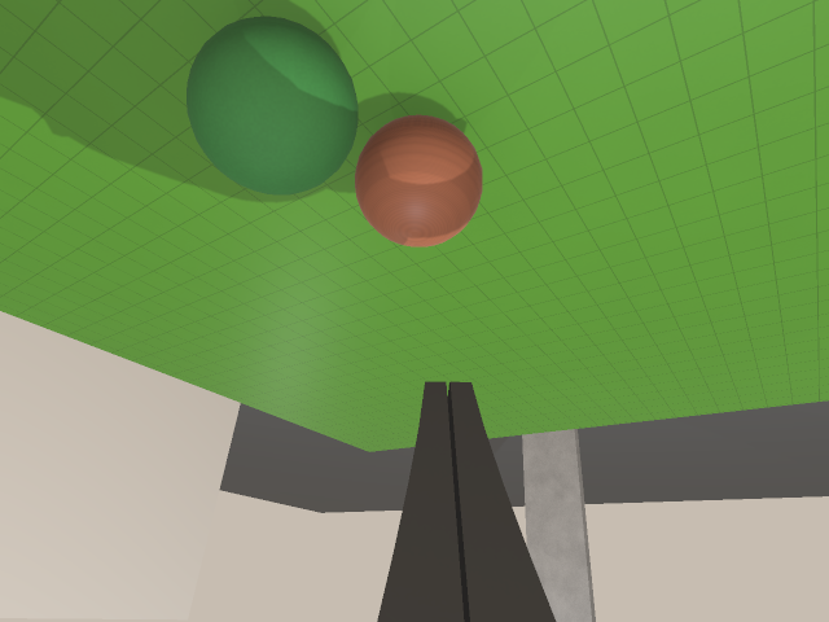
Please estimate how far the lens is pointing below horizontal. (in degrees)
29°
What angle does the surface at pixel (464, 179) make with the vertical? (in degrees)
26°
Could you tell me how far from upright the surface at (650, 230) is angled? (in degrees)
90°
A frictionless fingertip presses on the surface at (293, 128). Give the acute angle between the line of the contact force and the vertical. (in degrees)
37°
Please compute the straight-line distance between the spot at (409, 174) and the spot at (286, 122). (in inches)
1.3 inches
